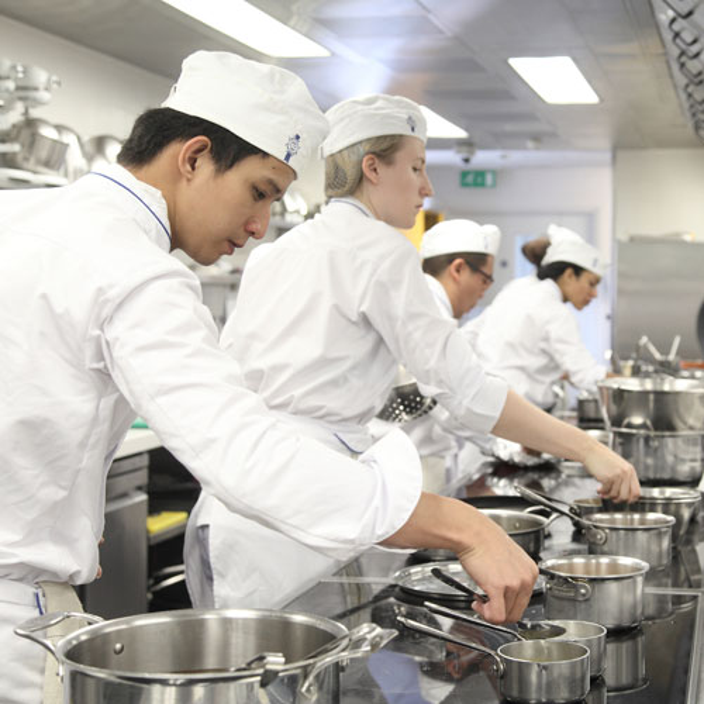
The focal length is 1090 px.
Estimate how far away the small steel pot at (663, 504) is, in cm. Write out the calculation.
Edge pixels: (603, 501), (683, 539)
True span ≈ 16.8 cm
Apparent span = √((683 − 603)² + (539 − 501)²) = 89 px
Depth = focal length × true span ÷ apparent span = 1090 × 16.8 ÷ 89 = 205.8 cm
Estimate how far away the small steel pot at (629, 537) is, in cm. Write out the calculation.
Edge pixels: (585, 534), (672, 543)
True span ≈ 14.5 cm
Apparent span = √((672 − 585)² + (543 − 534)²) = 87 px
Depth = focal length × true span ÷ apparent span = 1090 × 14.5 ÷ 87 = 181.7 cm
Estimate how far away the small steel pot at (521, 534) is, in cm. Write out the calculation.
Edge pixels: (479, 510), (545, 534)
True span ≈ 12.1 cm
Apparent span = √((545 − 479)² + (534 − 510)²) = 70 px
Depth = focal length × true span ÷ apparent span = 1090 × 12.1 ÷ 70 = 188.4 cm
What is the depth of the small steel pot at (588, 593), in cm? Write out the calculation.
Edge pixels: (539, 568), (648, 568)
True span ≈ 14.6 cm
Apparent span = 648 − 539 = 109 px
Depth = focal length × true span ÷ apparent span = 1090 × 14.6 ÷ 109 = 146.0 cm
